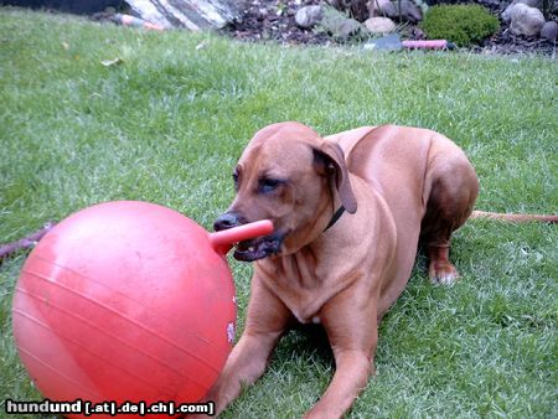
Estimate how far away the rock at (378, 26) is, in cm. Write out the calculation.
Endpoints: (363, 24), (396, 25)
Real size ≈ 38.9 cm
Apparent size = √((396 - 363)² + (25 - 24)²) = 33 px
Focal length ≈ 740 px
Depth = focal length · real size / apparent size = 740 · 38.9 / 33 = 872.3 cm
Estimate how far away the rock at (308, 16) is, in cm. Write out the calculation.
Endpoints: (294, 16), (322, 16)
Real size ≈ 34.9 cm
Apparent size = 322 - 294 = 28 px
Depth = focal length · real size / apparent size = 740 · 34.9 / 28 = 922.4 cm
